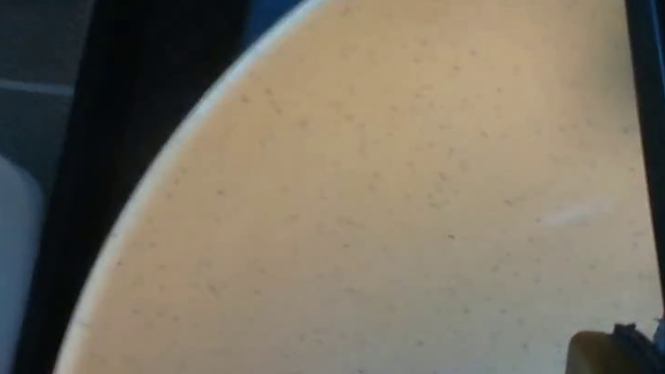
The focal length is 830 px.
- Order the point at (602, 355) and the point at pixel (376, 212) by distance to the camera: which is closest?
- The point at (602, 355)
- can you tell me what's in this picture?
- it's a blurry close-up of a big round beige surface with dark specks and a pale rim, with dark areas around it and a yellowish-brown and black tip poking in at the bottom right.
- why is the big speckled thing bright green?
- it isn't green, it's a beige or tan colour.
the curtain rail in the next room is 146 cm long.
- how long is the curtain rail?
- 146 cm
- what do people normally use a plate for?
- it's normally used for holding or serving food.
